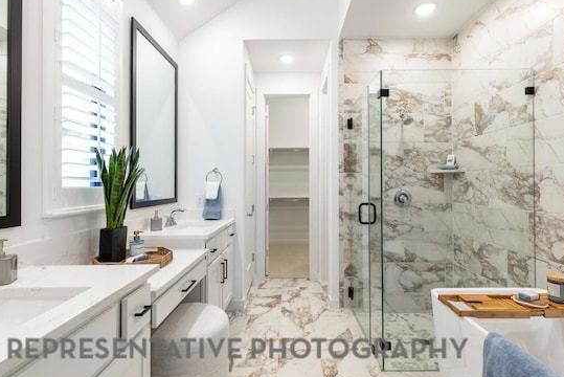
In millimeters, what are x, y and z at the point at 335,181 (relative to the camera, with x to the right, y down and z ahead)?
(501, -67, 2922)

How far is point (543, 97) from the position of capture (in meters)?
1.80

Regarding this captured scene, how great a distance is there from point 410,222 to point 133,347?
2001 mm

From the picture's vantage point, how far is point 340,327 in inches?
103

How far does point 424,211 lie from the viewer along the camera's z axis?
2.46 meters

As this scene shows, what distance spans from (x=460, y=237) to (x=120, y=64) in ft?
8.97

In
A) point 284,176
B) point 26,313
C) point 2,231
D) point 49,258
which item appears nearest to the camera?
point 26,313

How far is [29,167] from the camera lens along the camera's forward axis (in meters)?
1.33

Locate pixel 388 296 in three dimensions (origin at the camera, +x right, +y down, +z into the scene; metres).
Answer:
(0.77, 0.77, 2.27)

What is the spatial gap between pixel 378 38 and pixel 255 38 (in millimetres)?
1128

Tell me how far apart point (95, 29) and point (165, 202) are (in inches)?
53.1

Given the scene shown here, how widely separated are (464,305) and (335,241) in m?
1.45

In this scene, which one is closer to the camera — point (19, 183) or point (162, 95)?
point (19, 183)

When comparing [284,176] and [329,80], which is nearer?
[329,80]

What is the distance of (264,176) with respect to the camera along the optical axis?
3.78m

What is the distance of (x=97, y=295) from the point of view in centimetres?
96

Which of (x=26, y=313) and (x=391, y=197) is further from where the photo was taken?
(x=391, y=197)

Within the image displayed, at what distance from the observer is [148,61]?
230 centimetres

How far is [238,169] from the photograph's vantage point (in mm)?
2902

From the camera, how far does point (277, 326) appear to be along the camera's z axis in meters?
2.64

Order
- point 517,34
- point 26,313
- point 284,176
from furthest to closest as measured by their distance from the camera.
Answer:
1. point 284,176
2. point 517,34
3. point 26,313

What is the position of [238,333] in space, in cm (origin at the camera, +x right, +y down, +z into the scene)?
(-34, 114, 253)

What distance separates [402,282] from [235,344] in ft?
4.30
